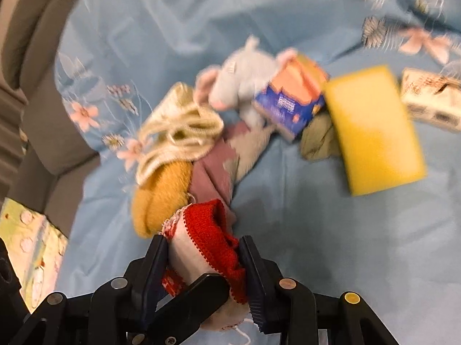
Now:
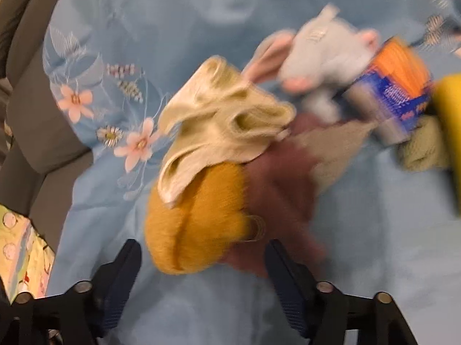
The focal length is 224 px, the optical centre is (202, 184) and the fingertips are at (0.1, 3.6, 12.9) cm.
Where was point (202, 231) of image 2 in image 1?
[159, 204]
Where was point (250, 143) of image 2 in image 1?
[194, 147]
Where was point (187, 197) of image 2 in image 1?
[153, 183]
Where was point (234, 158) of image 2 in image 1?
[182, 157]
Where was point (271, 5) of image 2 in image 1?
[223, 36]
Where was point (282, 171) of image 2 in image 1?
[213, 165]
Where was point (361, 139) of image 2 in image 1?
[265, 139]
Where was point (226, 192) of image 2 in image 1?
[175, 180]
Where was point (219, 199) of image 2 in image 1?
[170, 184]
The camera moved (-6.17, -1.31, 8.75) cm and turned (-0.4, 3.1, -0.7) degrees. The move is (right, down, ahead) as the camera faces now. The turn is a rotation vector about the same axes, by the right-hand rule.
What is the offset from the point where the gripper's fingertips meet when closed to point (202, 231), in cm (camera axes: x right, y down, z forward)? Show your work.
Same point in image 1: (159, 204)
Lens distortion: small
Without the rotation = (159, 204) rotated by (0.4, -3.1, 0.7) degrees = (146, 202)
Shift in x = 146 - 202 = -56 px
Pixels from centre = 146 - 202 = -56 px
Depth = (focal length · move right - pixels from centre · move ahead) / shift = (224 · (-6.17) - (-56) · 8.75) / (-56) = (-1382.08 - (-490)) / (-56) = -892.08 / (-56) = 15.9 cm
Right of the camera = (x - centre x) · depth / focal length = (202 - 202) · 15.9 / 224 = 0.0 cm
Down from the camera = (y - centre y) · depth / focal length = (231 - 184) · 15.9 / 224 = 3.3 cm
From the fingertips = (right, down, depth) - fingertips = (0.0, 3.3, 15.9) - (0.1, 3.6, 12.9) = (-0.1, -0.3, 3.0) cm
Would the fingertips close on that exact spot? no
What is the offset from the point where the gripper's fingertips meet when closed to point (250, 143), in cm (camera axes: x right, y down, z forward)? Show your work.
Same point in image 1: (194, 147)
Lens distortion: small
Without the rotation = (194, 147) rotated by (0.4, -3.1, 0.7) degrees = (182, 145)
Shift in x = 182 - 250 = -68 px
Pixels from centre = 182 - 202 = -20 px
Depth = (focal length · move right - pixels from centre · move ahead) / shift = (224 · (-6.17) - (-20) · 8.75) / (-68) = (-1382.08 - (-175)) / (-68) = -1207.08 / (-68) = 17.8 cm
Right of the camera = (x - centre x) · depth / focal length = (250 - 202) · 17.8 / 224 = 3.8 cm
Down from the camera = (y - centre y) · depth / focal length = (143 - 184) · 17.8 / 224 = -3.3 cm
From the fingertips = (right, down, depth) - fingertips = (3.8, -3.3, 17.8) - (0.1, 3.6, 12.9) = (3.7, -6.9, 4.9) cm
Would the fingertips close on that exact spot? no
